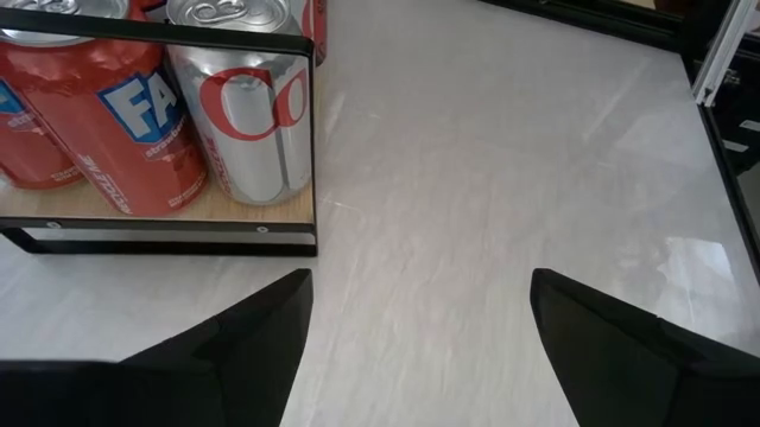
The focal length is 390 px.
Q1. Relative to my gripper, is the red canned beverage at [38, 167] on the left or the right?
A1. left

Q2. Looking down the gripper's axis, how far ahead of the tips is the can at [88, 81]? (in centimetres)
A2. approximately 6.9 centimetres

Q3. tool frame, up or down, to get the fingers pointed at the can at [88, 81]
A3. up

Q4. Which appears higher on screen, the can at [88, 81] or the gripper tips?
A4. the can at [88, 81]

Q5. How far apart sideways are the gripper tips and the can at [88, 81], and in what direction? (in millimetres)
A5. 132 millimetres left

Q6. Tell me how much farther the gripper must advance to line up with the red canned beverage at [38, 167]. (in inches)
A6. approximately 4.8 inches

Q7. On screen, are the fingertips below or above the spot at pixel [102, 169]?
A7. below

